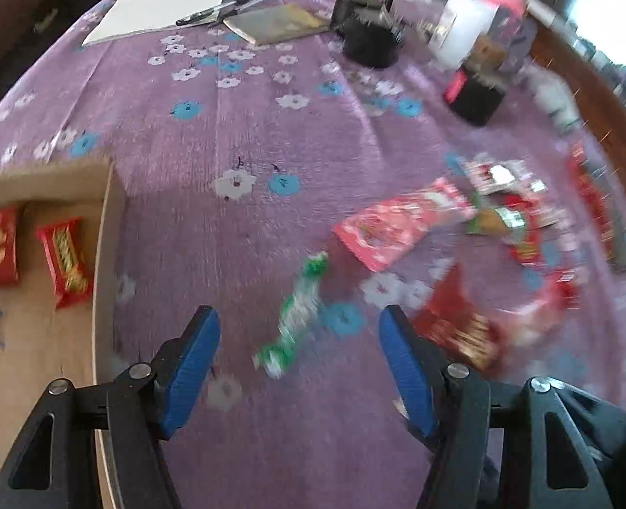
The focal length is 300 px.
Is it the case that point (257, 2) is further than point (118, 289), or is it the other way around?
point (257, 2)

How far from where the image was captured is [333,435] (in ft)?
0.453

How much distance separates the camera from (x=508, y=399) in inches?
2.71

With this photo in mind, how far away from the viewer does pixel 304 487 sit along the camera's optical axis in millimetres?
123

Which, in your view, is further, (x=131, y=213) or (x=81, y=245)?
(x=131, y=213)

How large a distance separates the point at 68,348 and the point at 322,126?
0.231 meters

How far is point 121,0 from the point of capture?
0.284 metres

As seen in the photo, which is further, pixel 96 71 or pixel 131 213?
pixel 96 71

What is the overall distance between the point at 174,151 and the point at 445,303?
0.202 m

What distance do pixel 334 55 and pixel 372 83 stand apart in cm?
6.2

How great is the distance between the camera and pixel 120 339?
0.446ft

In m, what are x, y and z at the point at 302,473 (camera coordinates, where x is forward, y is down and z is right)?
(0.127, 0.114, -0.004)

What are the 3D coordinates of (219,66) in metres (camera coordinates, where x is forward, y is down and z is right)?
(0.239, -0.178, -0.089)

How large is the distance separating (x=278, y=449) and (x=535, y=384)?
4.73 inches

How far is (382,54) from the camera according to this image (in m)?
0.263

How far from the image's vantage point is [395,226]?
7.05 inches

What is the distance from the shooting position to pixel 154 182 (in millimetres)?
176

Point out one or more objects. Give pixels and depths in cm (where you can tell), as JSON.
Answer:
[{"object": "open cardboard box", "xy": [18, 351]}, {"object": "green-and-white twisted candy wrapper", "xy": [298, 314], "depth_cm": 14.4}]
